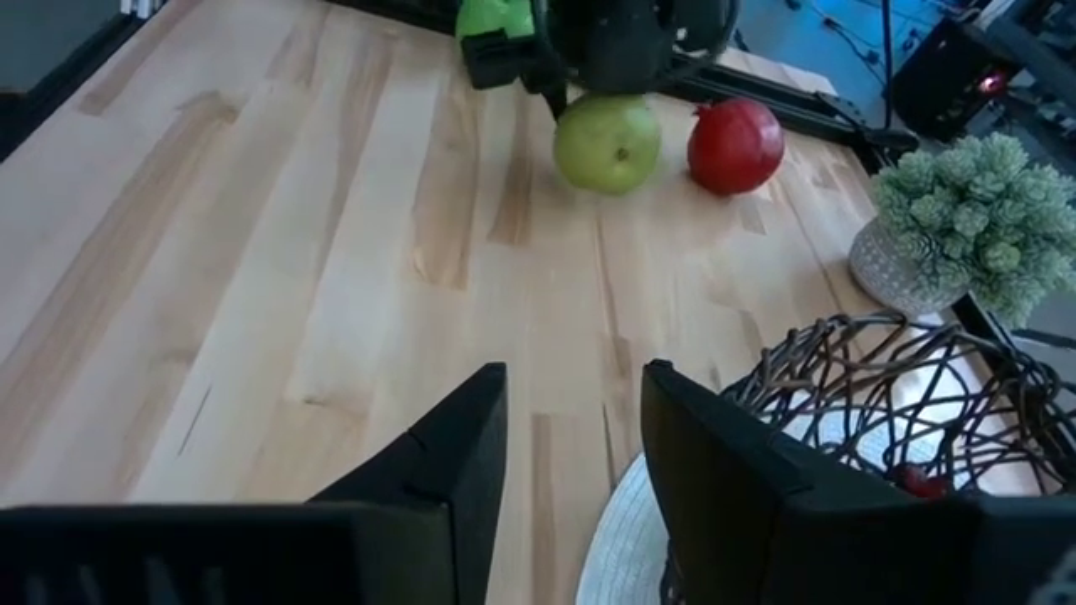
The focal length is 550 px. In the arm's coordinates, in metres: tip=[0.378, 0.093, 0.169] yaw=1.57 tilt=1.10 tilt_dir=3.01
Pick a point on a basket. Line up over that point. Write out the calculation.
Basket: pixel (875, 420)
Where the gripper would land: (458, 599)
Offset right in the image: about 0.230 m
Offset up in the image: about 0.096 m
Image right, in the arm's axes = (cos(yaw), sin(yaw)) = (cos(1.57), sin(1.57)) = (0.001, 1.000)
Image up, in the arm's axes = (-sin(yaw), cos(yaw)) = (-1.000, 0.001)
Move = offset right * image right + offset up * image up = 0.230 * (0.001, 1.000) + 0.096 * (-1.000, 0.001) = (-0.096, 0.230) m
New position = tip + move = (0.378, 0.093) + (-0.096, 0.230) = (0.282, 0.323) m
Distance to move = sqrt((-0.096)^2 + 0.230^2) = 0.249 m
Lined up to begin with (within 0.02 m)? 0.249 >= 0.02, so no
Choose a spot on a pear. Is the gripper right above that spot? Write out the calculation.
Pear: pixel (607, 143)
Where the gripper would land: (458, 599)
Offset right in the image: about 0.068 m
Offset up in the image: about 0.271 m
Image right, in the arm's axes = (cos(yaw), sin(yaw)) = (cos(1.57), sin(1.57)) = (0.001, 1.000)
Image up, in the arm's axes = (-sin(yaw), cos(yaw)) = (-1.000, 0.001)
Move = offset right * image right + offset up * image up = 0.068 * (0.001, 1.000) + 0.271 * (-1.000, 0.001) = (-0.271, 0.068) m
New position = tip + move = (0.378, 0.093) + (-0.271, 0.068) = (0.107, 0.161) m
Distance to move = sqrt((-0.271)^2 + 0.068^2) = 0.279 m
Lined up (within 0.02 m)? 0.279 >= 0.02, so no
